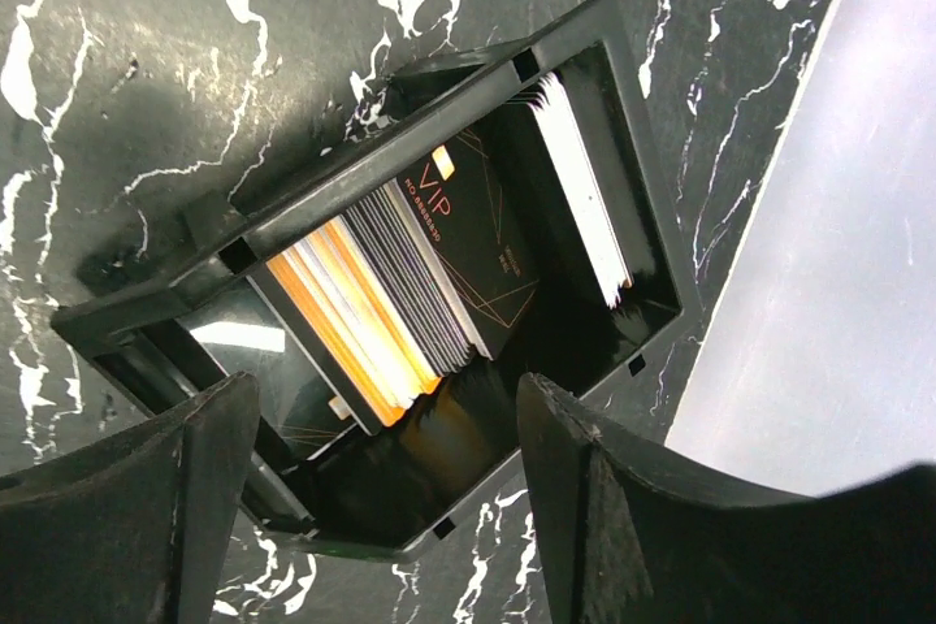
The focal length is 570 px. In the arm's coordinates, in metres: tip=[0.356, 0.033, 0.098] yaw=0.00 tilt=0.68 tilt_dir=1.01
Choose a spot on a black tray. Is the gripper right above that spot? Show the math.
Black tray: pixel (642, 247)
Spot straight below the gripper: (326, 323)
Gap right in the image ≈ 0.106 m
Gap up in the image ≈ 0.025 m
Image right, in the arm's axes = (cos(yaw), sin(yaw)) = (cos(0.00), sin(0.00)) = (1.000, 0.000)
Image up, in the arm's axes = (-sin(yaw), cos(yaw)) = (0.000, 1.000)
Move = gap right × image right + gap up × image up = 0.106 × (1.000, 0.000) + 0.025 × (0.000, 1.000) = (0.106, 0.025) m
New position = tip + move = (0.356, 0.033) + (0.106, 0.025) = (0.462, 0.058) m
Distance to move = √(0.106² + 0.025²) = 0.109 m
Lined up (within 0.02 m)? 0.109 ≥ 0.02, so no
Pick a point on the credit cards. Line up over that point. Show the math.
Credit cards: pixel (382, 304)
Spot straight below the gripper: (326, 323)
Gap right in the image ≈ 0.021 m
Gap up in the image ≈ 0.004 m
Image right, in the arm's axes = (cos(yaw), sin(yaw)) = (cos(0.00), sin(0.00)) = (1.000, 0.000)
Image up, in the arm's axes = (-sin(yaw), cos(yaw)) = (0.000, 1.000)
Move = gap right × image right + gap up × image up = 0.021 × (1.000, 0.000) + 0.004 × (0.000, 1.000) = (0.021, 0.004) m
New position = tip + move = (0.356, 0.033) + (0.021, 0.004) = (0.377, 0.037) m
Distance to move = √(0.021² + 0.004²) = 0.021 m
Lined up to begin with (within 0.02 m)? 0.021 ≥ 0.02, so no
